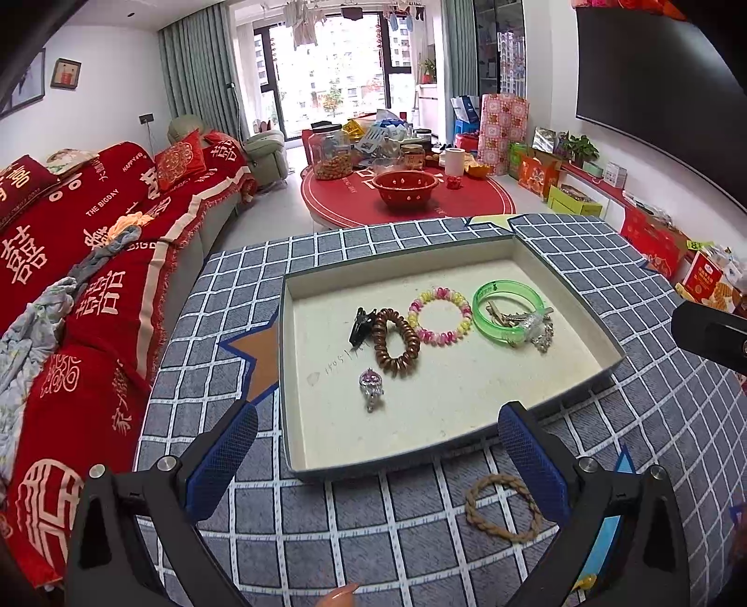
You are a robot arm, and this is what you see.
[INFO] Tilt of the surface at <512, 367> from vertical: 89 deg
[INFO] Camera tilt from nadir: 48 deg
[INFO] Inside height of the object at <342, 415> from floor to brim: 0.03 m
